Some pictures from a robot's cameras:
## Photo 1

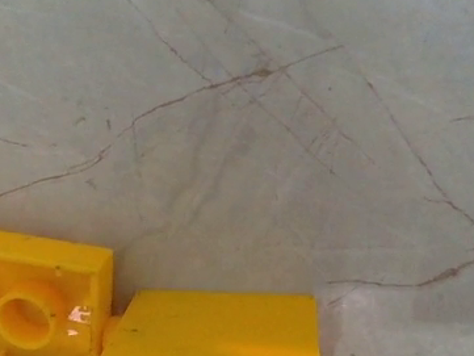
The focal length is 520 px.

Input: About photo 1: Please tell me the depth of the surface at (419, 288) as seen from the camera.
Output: Estimated at 4.1 inches.
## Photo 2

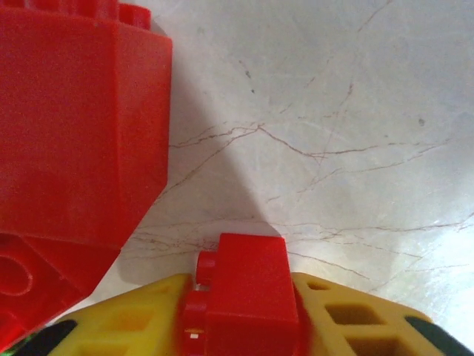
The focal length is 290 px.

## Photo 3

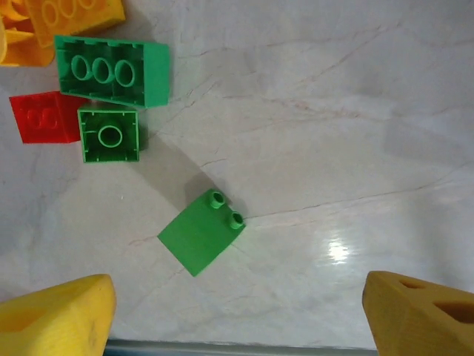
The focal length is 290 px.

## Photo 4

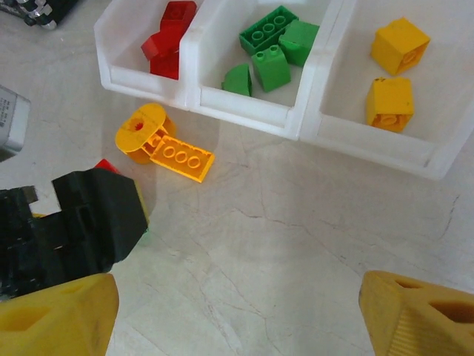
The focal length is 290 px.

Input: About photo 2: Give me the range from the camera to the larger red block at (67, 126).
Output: Around 1.8 inches.
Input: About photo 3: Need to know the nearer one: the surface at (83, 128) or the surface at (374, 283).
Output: The surface at (374, 283), I think.
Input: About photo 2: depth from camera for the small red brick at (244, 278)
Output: The camera is 2.8 inches from the small red brick at (244, 278).
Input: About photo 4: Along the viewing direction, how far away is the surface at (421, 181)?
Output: 10.3 inches from the camera.
